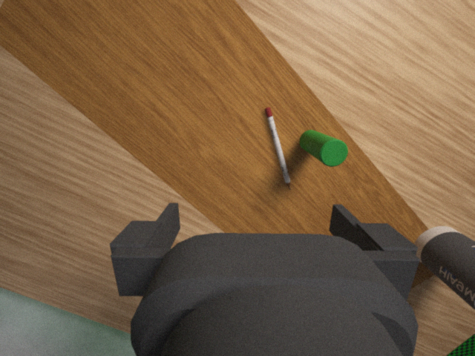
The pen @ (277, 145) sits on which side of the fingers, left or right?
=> right
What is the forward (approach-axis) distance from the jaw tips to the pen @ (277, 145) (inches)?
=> 5.8 inches
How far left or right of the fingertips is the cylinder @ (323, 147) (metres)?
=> right by 0.069 metres
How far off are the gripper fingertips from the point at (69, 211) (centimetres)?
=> 31.5 centimetres
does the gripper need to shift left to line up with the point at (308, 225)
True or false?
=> false
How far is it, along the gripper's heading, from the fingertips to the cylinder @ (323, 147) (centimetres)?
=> 7.6 centimetres
